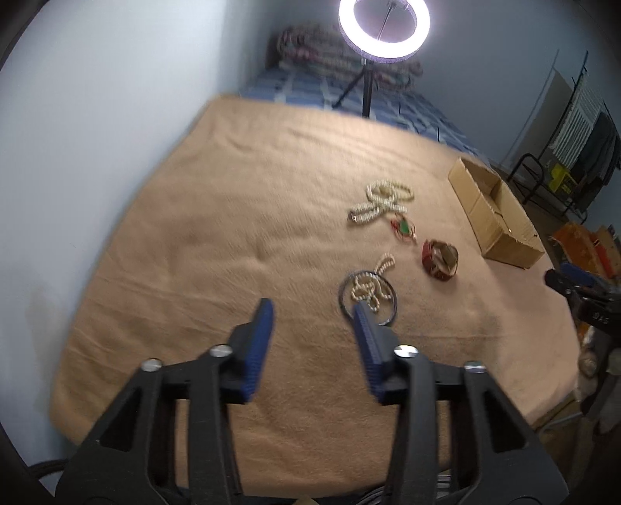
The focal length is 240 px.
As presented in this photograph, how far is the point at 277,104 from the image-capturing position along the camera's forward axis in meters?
0.56

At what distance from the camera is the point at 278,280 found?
25.8 centimetres

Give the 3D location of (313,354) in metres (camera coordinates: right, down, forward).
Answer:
(0.003, 0.106, 0.216)

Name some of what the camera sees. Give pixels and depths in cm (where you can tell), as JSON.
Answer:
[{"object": "white pearl necklace", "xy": [382, 204]}, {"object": "open cardboard box", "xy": [495, 211]}, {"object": "tan blanket", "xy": [202, 241], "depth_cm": 26.8}, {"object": "dark ring bangle", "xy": [344, 301]}, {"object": "checked blue sheet", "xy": [408, 110], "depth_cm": 89.0}, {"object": "ring light", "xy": [384, 28]}]

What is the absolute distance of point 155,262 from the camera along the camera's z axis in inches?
9.34

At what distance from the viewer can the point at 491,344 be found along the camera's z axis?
0.803ft

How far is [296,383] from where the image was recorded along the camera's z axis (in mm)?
195

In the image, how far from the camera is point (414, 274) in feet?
0.98

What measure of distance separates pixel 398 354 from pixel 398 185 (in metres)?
0.40

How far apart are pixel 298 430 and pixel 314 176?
354 millimetres

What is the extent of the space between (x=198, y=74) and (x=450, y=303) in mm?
640

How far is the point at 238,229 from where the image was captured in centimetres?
28.9

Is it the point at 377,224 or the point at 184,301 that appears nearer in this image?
the point at 184,301

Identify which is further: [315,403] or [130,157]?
[130,157]

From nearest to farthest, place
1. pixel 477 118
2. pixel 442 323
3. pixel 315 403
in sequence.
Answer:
1. pixel 315 403
2. pixel 442 323
3. pixel 477 118

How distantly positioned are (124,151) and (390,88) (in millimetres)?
1249

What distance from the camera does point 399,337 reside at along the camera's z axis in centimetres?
24.1

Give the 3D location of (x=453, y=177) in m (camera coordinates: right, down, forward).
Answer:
(0.335, -0.161, 0.478)
